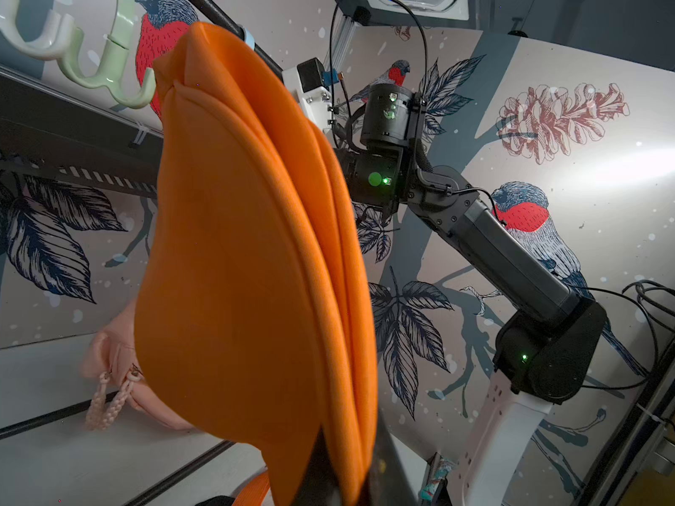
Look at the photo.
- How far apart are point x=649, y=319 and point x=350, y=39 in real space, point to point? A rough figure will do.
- It comes to 100 centimetres.
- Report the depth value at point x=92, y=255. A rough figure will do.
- 62 centimetres or so.
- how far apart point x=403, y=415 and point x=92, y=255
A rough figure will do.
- My estimate is 81 centimetres.
